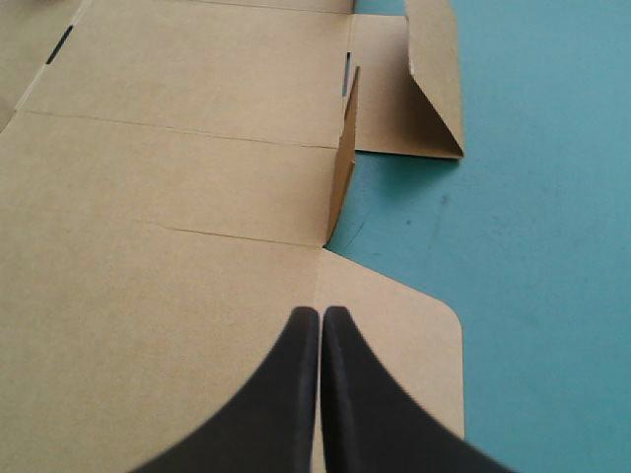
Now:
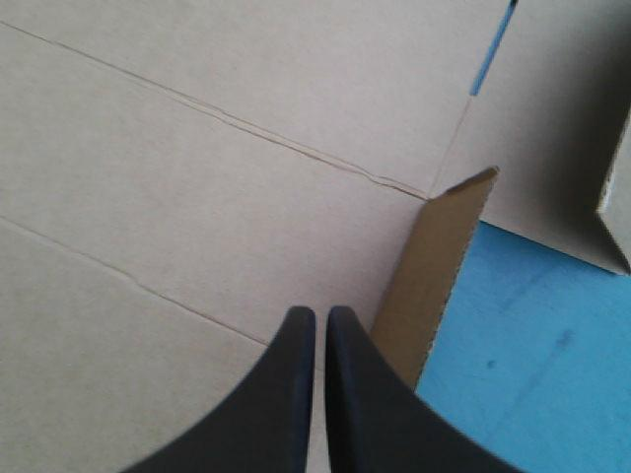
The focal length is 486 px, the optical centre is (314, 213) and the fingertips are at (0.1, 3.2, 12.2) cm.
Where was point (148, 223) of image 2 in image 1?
[163, 194]
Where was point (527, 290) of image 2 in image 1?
[412, 180]
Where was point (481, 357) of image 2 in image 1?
[401, 220]
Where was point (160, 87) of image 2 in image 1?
[152, 126]
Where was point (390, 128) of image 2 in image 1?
[304, 119]
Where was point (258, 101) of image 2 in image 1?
[219, 122]
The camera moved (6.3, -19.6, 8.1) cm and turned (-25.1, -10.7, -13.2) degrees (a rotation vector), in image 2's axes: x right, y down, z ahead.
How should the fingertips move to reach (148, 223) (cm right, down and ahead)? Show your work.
Same point in image 1: (163, 194)
Lens distortion: small
With the camera's turn undone = (163, 194) rotated by (25.1, 10.7, 13.2) degrees = (281, -60)
Disparity in y = -60 - 223 = -283 px
Pixels from centre = -60 - 213 = -273 px
Depth = (focal length × move down - pixels from centre × move ahead) / disparity = (486 × (-19.6) - (-273) × 8.1) / (-283) = (-9525.6 - (-2211.3)) / (-283) = -7314.3 / (-283) = 25.8 cm
Right of the camera = (x - centre x) × depth / focal length = (148 - 314) × 25.8 / 486 = -8.8 cm
Down from the camera = (y - centre y) × depth / focal length = (223 - 213) × 25.8 / 486 = 0.5 cm
From the fingertips = (right, down, depth) - fingertips = (-8.8, 0.5, 25.8) - (0.1, 3.2, 12.2) = (-8.9, -2.7, 13.6) cm
If I closed now, would that point be between the fingertips? no
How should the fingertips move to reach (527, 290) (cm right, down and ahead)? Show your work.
Same point in image 1: (412, 180)
Lens distortion: small
With the camera's turn undone = (412, 180) rotated by (25.1, 10.7, 13.2) degrees = (566, -23)
Disparity in y = -23 - 290 = -313 px
Pixels from centre = -23 - 213 = -236 px
Depth = (focal length × move down - pixels from centre × move ahead) / disparity = (486 × (-19.6) - (-236) × 8.1) / (-313) = (-9525.6 - (-1911.6)) / (-313) = -7614 / (-313) = 24.3 cm
Right of the camera = (x - centre x) × depth / focal length = (527 - 314) × 24.3 / 486 = 10.7 cm
Down from the camera = (y - centre y) × depth / focal length = (290 - 213) × 24.3 / 486 = 3.9 cm
From the fingertips = (right, down, depth) - fingertips = (10.7, 3.9, 24.3) - (0.1, 3.2, 12.2) = (10.6, 0.7, 12.1) cm
If I closed now, would that point be between the fingertips? no
